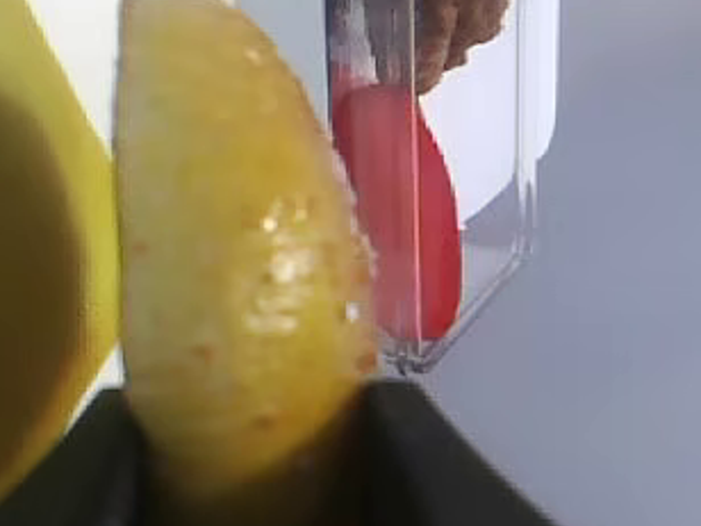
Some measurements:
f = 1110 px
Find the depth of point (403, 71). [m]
0.314 meters
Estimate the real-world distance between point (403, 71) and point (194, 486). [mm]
223 millimeters
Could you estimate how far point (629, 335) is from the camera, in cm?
172.4 centimeters
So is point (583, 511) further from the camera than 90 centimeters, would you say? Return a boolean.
True
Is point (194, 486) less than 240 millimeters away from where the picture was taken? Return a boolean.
True
